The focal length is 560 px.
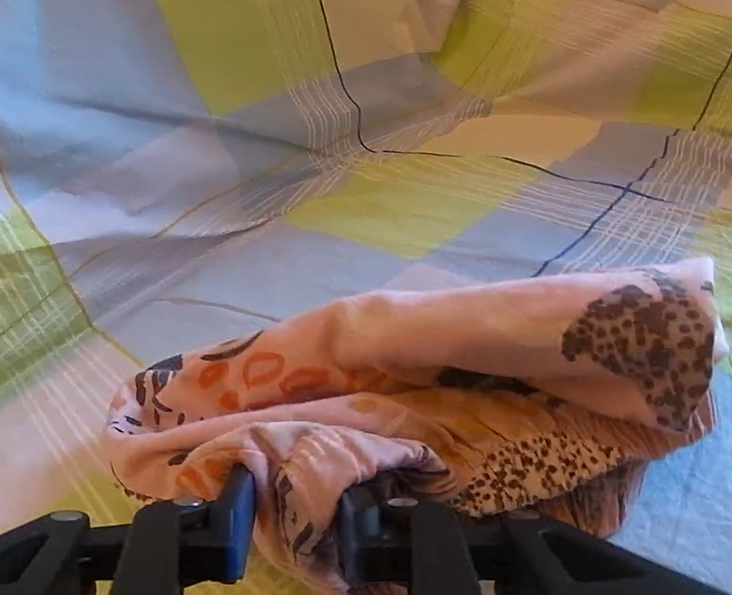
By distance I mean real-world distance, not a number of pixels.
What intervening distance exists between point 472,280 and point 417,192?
0.139m

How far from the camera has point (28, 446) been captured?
0.265m

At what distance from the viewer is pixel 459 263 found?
0.347 metres

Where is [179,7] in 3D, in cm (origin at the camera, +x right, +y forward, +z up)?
(-13.5, 37.2, 22.5)

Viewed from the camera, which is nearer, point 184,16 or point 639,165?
point 184,16

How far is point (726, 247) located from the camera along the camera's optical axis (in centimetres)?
31.0

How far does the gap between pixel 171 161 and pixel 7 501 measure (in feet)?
0.840

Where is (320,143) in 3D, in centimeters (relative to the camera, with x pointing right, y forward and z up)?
(-4.0, 50.7, 14.3)

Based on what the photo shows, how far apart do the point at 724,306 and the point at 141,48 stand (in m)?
0.407

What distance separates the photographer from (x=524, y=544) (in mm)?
81

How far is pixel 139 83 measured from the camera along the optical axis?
352 millimetres

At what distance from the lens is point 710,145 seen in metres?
0.437

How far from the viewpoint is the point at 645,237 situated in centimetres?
33.5

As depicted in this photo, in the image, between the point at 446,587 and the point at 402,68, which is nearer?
the point at 446,587

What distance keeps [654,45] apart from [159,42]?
0.454 m

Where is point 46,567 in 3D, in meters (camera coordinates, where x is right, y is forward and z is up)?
(-0.046, 0.065, -0.039)

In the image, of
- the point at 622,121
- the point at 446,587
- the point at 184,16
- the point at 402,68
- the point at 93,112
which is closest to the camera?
the point at 446,587

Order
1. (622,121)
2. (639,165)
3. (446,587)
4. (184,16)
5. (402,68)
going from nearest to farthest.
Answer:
(446,587) → (184,16) → (639,165) → (622,121) → (402,68)

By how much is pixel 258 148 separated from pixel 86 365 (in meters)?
0.226

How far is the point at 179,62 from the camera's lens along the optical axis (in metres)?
0.378

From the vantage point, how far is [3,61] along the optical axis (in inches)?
10.58

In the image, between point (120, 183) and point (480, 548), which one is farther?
point (120, 183)

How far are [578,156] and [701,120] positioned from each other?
0.172 m
